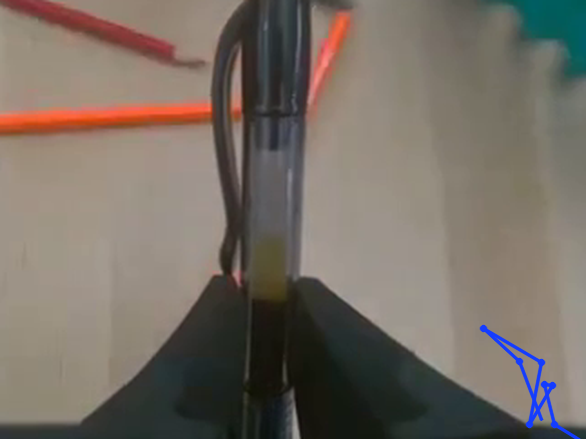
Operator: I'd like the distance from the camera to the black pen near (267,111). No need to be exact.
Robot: 4 inches
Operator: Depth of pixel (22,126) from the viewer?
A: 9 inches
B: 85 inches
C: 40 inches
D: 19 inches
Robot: A
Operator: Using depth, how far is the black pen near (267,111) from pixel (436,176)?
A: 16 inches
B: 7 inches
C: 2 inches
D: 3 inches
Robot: B
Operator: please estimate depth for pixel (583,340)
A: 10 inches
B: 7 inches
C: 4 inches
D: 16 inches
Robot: A
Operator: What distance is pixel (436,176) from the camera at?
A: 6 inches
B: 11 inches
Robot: B
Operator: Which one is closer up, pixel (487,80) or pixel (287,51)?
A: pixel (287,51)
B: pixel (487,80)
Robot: A
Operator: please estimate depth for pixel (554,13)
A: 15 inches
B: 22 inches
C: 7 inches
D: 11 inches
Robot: D
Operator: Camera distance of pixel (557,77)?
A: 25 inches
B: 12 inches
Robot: B
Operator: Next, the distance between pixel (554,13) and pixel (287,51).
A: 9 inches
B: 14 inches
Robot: A
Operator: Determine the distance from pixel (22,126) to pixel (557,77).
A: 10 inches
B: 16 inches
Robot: A
